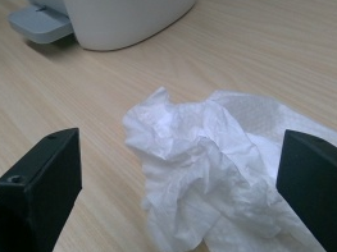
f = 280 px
lens-to-tissue at (208,162) distance ... 12 centimetres
the surface at (122,205) / the surface at (100,42) distance ... 16 centimetres
camera range to the surface at (164,185) ... 14 centimetres
sensor-to-surface at (245,117) distance ... 18 centimetres
the surface at (121,144)/the surface at (122,205) farther from lens ... the surface at (121,144)
distance camera to the surface at (100,42) ... 26 centimetres
